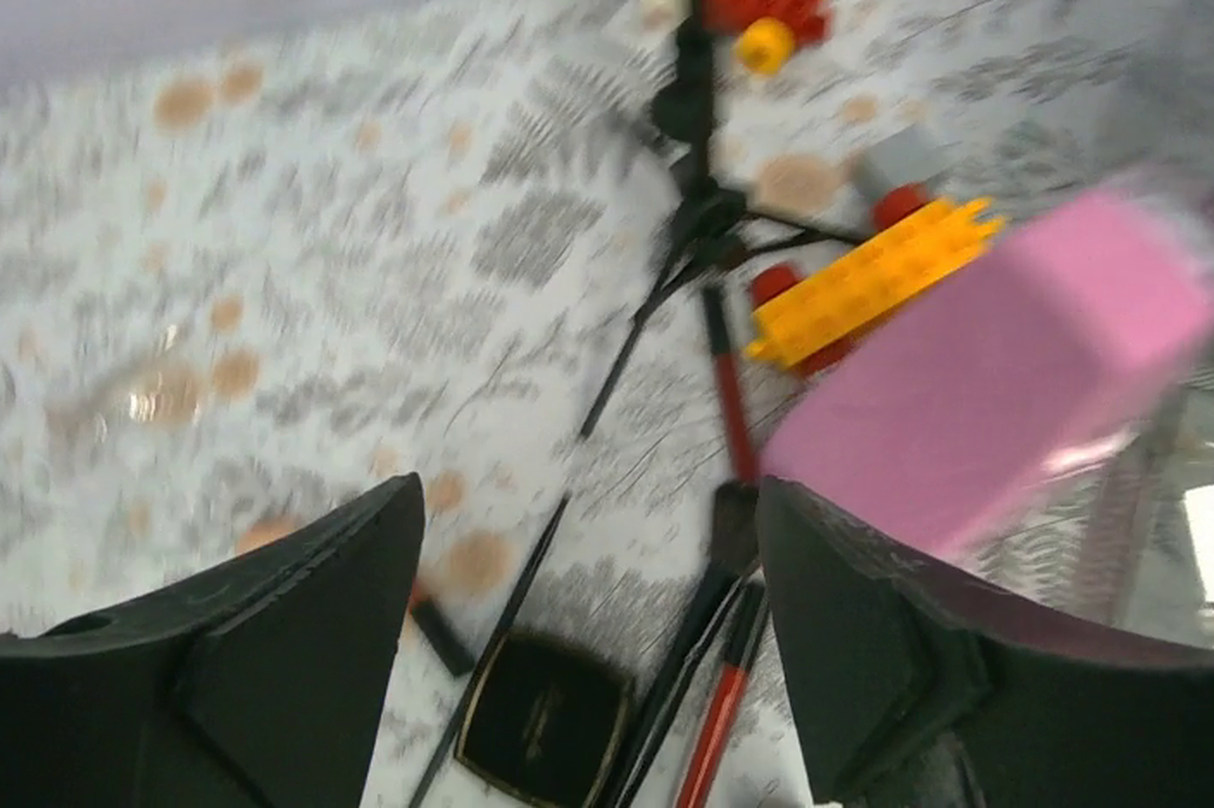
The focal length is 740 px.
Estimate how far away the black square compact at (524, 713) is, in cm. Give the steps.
Physical span ≈ 6.5 cm
Edge pixels: (473, 692), (615, 751)
Span in the image = sqrt((615 - 473)^2 + (751 - 692)^2) = 154 px
Distance from the camera = focal length * physical span / span in the image = 740 * 6.5 / 154 = 31.2 cm
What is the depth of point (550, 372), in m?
0.378
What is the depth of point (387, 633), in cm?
12.5
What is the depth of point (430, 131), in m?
0.437
